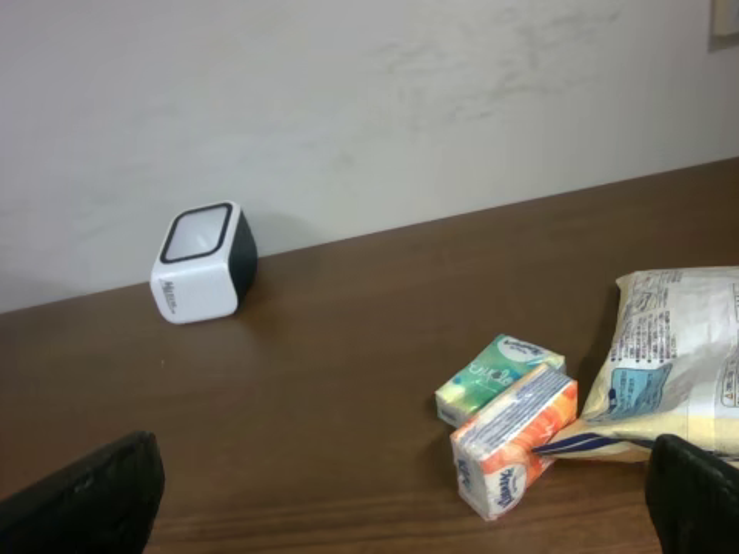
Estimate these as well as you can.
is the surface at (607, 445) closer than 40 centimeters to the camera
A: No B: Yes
B
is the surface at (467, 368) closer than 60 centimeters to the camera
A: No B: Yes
B
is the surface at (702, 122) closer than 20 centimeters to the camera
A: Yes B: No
B
